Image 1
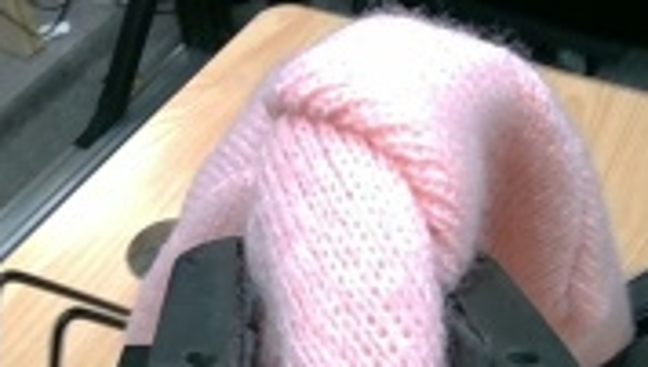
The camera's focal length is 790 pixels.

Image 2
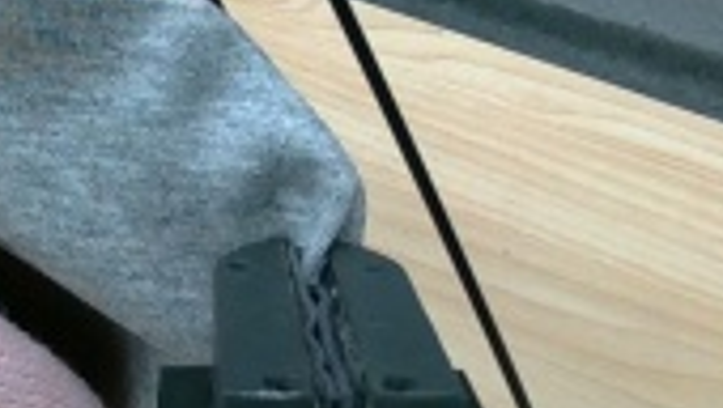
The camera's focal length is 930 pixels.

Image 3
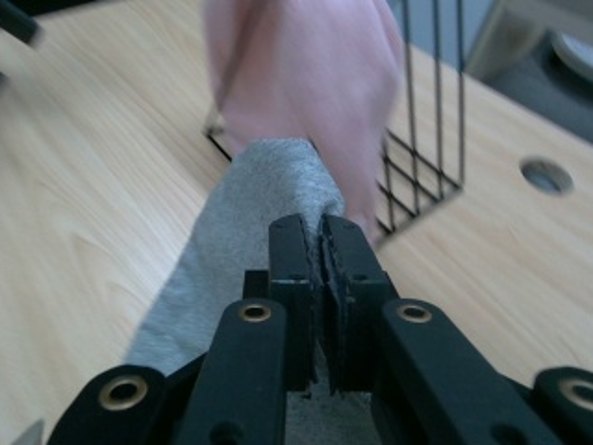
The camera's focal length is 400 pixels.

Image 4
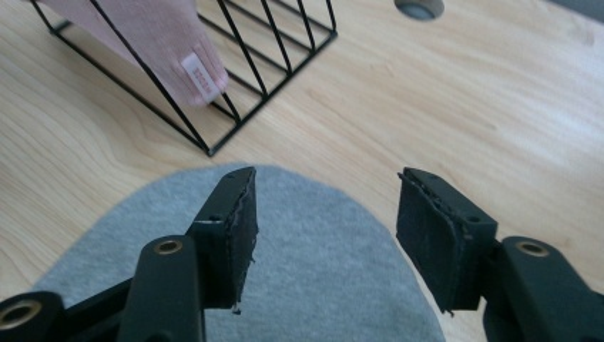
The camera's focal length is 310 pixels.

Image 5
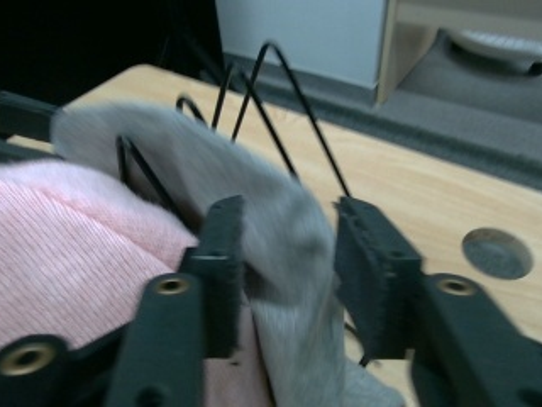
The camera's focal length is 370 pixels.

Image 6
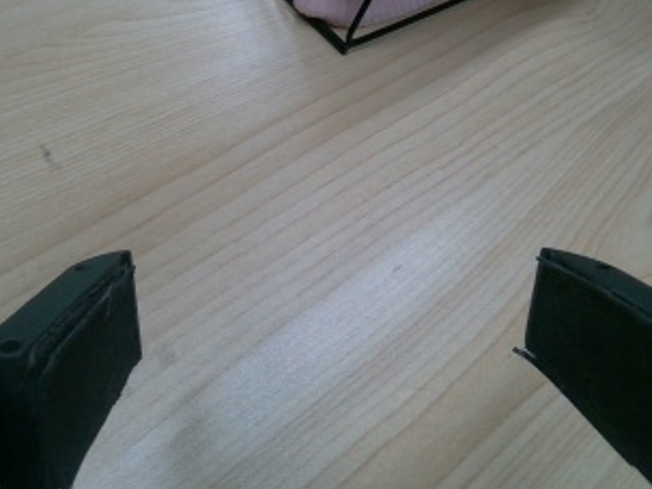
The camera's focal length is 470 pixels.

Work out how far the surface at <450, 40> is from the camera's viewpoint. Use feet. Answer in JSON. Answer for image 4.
{"value_ft": 0.9}
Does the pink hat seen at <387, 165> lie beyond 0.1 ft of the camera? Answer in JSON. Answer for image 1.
{"value": true}
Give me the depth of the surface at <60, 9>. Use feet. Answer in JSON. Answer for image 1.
{"value_ft": 5.7}
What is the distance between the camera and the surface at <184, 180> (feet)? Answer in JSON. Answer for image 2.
{"value_ft": 0.4}
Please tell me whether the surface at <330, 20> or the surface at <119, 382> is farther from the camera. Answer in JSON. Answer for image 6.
{"value": "surface at <330, 20>"}
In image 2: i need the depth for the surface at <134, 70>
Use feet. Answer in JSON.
{"value_ft": 0.4}
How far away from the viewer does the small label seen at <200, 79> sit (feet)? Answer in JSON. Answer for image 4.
{"value_ft": 0.6}
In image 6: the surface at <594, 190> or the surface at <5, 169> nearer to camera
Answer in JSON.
{"value": "surface at <5, 169>"}
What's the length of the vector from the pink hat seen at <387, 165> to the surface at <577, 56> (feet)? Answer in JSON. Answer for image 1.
{"value_ft": 4.8}
